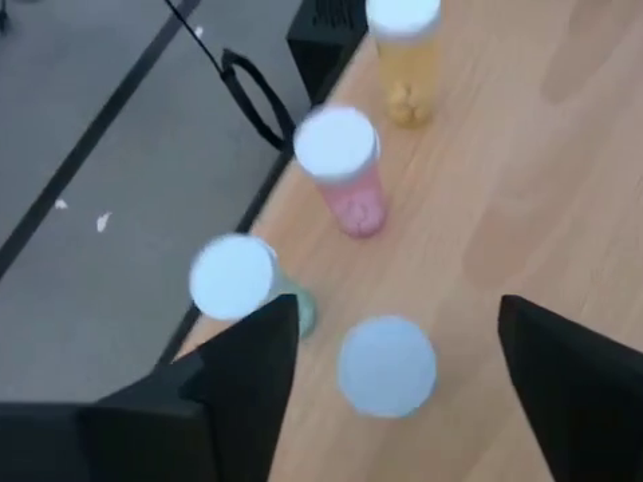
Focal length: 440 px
- From where this photo was taken, how far away is the yellow bottle @ x=405, y=60?
- ~16.2 cm
- Could you estimate how far the pale blue-capped bottle @ x=385, y=364 is from the camera?
- ~11.0 cm
- Compute the depth of the spot at x=619, y=346 in camera coordinates.
- ~7.2 cm
- Could you estimate how far the spot at x=606, y=125 is from the camera?
- ~18.2 cm
- Determine whether the spot at x=304, y=261 is positioned farther from the camera than the spot at x=540, y=322. Answer yes or no.
- yes
- Range to the spot at x=102, y=248?
- ~124.5 cm
- So how far away from us is the spot at x=95, y=260 in this picture?
- ~123.9 cm
